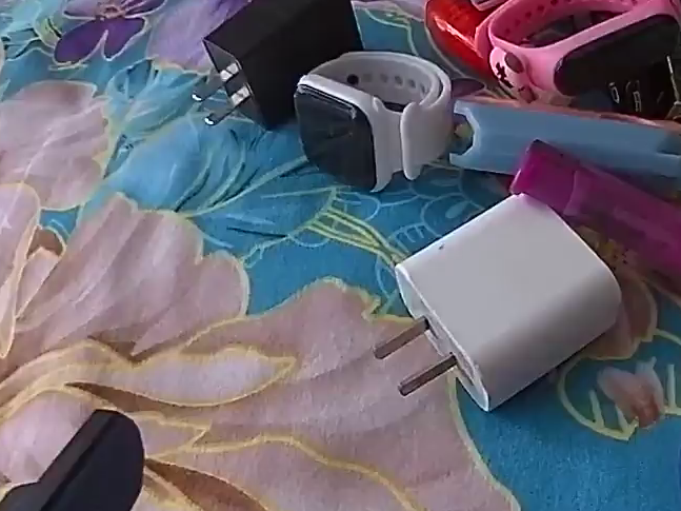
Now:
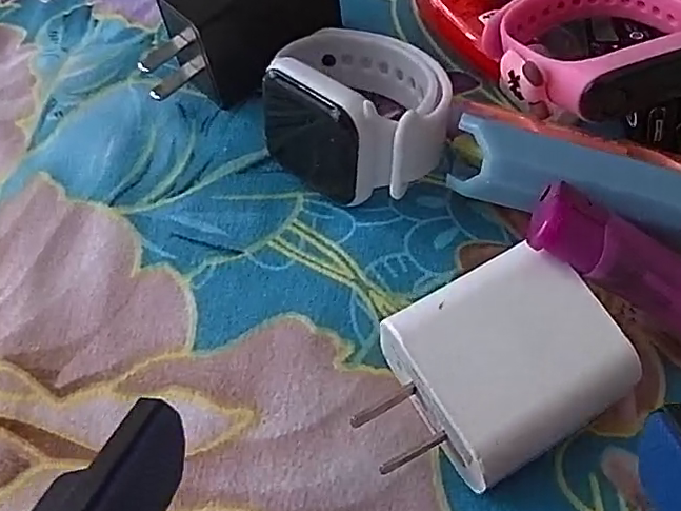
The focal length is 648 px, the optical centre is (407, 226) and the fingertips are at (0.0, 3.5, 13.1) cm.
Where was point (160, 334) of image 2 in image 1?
[220, 306]
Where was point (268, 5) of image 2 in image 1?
[296, 39]
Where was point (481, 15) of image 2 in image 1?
[476, 25]
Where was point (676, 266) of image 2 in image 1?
[652, 205]
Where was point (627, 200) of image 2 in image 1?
[599, 152]
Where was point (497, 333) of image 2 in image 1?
[493, 269]
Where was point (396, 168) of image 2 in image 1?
[406, 152]
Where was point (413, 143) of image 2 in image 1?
[418, 131]
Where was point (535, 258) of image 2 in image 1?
[520, 205]
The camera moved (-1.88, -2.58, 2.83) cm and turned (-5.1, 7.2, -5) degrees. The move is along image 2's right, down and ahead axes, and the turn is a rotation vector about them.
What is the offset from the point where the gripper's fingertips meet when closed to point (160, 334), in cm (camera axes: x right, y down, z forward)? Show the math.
Match in image 1: (220, 306)
Lens distortion: large, but it mostly cancels out here
Corrected for the turn = (220, 306) rotated by (5.1, -7.2, 5) degrees = (125, 229)
Shift in y = 229 - 334 = -105 px
Pixels from centre = 229 - 226 = 3 px
Depth = (focal length × move down - pixels from centre × move ahead) / shift = (648 × (-2.58) - 3 × 2.83) / (-105) = (-1671.84 - 8.49) / (-105) = -1680.33 / (-105) = 16.0 cm
Right of the camera ≈ -6.5 cm
Down from the camera ≈ 2.8 cm
From the fingertips = (right, down, depth) - fingertips = (-6.5, 2.8, 16.0) - (0.0, 3.5, 13.1) = (-6.5, -0.7, 2.9) cm
Would the fingertips close on that exact spot? no
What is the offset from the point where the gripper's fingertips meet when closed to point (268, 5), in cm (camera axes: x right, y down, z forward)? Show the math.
Match in image 1: (296, 39)
Lens distortion: large, but it mostly cancels out here
Corrected for the turn = (296, 39) rotated by (5.1, -7.2, 5) degrees = (226, -45)
Shift in y = -45 - 5 = -50 px
Pixels from centre = -45 - 226 = -271 px
Depth = (focal length × move down - pixels from centre × move ahead) / shift = (648 × (-2.58) - (-271) × 2.83) / (-50) = (-1671.84 - (-766.93)) / (-50) = -904.91 / (-50) = 18.1 cm
Right of the camera ≈ -4.1 cm
Down from the camera ≈ -6.6 cm
From the fingertips = (right, down, depth) - fingertips = (-4.1, -6.6, 18.1) - (0.0, 3.5, 13.1) = (-4.1, -10.1, 5.0) cm
Would the fingertips close on that exact spot? no
